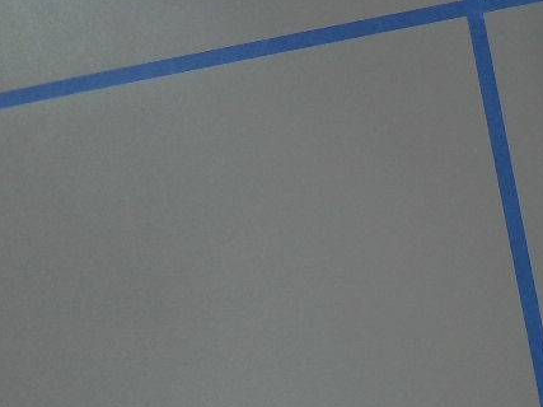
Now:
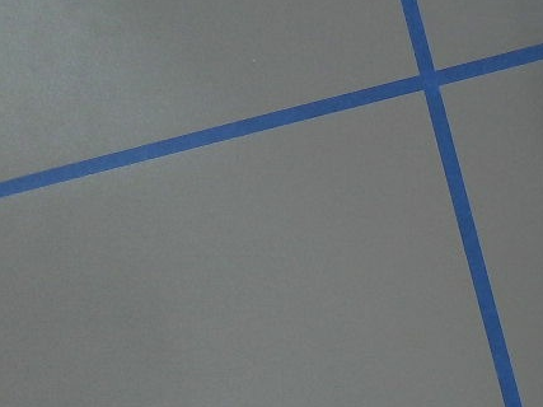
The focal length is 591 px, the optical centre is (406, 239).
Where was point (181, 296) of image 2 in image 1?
[205, 217]
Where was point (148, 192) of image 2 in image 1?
[174, 107]
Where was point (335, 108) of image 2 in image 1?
[373, 30]
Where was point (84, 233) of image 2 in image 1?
[106, 146]
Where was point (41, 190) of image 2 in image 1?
[62, 99]
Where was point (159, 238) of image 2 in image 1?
[184, 156]
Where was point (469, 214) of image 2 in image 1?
[507, 148]
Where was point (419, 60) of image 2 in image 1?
out of view
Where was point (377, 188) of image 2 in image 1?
[412, 117]
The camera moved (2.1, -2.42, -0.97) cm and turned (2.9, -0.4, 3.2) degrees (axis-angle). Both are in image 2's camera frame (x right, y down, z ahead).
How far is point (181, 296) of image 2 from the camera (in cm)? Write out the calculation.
Match in image 1: (205, 217)
Lens distortion: small
With the camera's turn undone = (205, 217) rotated by (-2.9, 0.4, -3.2) degrees = (210, 258)
Parallax in y = 258 - 296 = -38 px
Pixels from centre = 258 - 239 = 19 px
Depth = (focal length * move down - pixels from centre * move ahead) / parallax = (591 * (-2.42) - 19 * (-0.97)) / (-38) = (-1430.22 - (-18.43)) / (-38) = -1411.79 / (-38) = 37.2 cm
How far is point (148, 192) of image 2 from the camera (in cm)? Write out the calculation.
Match in image 1: (174, 107)
Lens distortion: small
With the camera's turn undone = (174, 107) rotated by (-2.9, 0.4, -3.2) degrees = (175, 151)
Parallax in y = 151 - 192 = -41 px
Pixels from centre = 151 - 239 = -88 px
Depth = (focal length * move down - pixels from centre * move ahead) / parallax = (591 * (-2.42) - (-88) * (-0.97)) / (-41) = (-1430.22 - 85.36) / (-41) = -1515.58 / (-41) = 37.0 cm
